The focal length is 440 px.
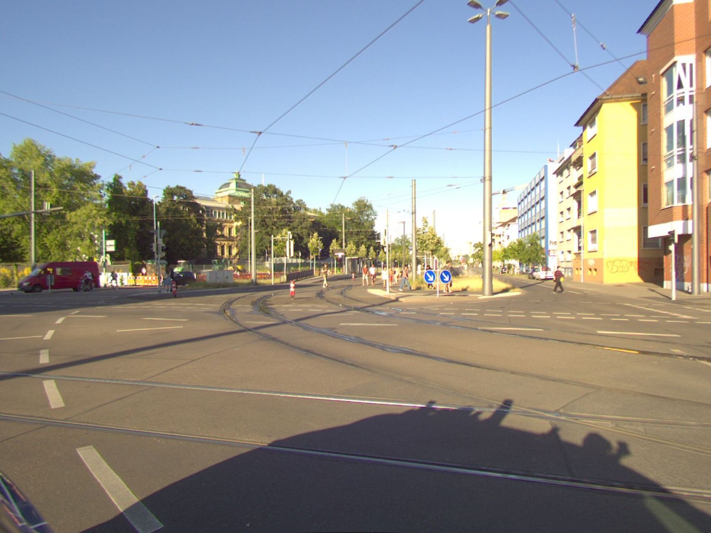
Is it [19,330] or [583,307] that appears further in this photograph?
[583,307]

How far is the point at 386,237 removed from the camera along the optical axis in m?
24.0

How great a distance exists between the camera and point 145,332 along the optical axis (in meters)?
10.7

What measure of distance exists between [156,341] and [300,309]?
727cm

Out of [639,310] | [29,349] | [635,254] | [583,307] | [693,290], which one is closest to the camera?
[29,349]

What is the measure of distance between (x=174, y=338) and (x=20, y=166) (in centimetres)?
7873

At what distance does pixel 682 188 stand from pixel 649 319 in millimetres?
22463

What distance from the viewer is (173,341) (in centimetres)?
938

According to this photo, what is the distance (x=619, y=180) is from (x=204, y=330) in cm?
3680

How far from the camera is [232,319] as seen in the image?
13859 millimetres

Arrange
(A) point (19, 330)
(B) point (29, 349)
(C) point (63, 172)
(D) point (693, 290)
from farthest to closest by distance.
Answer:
(C) point (63, 172) > (D) point (693, 290) > (A) point (19, 330) > (B) point (29, 349)

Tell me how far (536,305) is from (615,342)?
952 cm

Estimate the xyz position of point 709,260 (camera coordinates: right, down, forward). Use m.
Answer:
(19.22, -0.34, 24.05)

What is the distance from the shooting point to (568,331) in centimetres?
990

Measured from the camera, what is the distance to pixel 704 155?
958 inches

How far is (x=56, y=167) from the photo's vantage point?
6665 centimetres

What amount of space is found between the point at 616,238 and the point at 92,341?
126ft

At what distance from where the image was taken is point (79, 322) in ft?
42.7

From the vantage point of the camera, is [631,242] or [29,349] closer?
[29,349]

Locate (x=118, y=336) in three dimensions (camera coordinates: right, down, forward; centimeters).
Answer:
(-553, 158, 1037)

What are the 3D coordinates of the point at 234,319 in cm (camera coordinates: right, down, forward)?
(-374, 159, 1372)

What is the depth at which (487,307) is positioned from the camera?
16.4 m
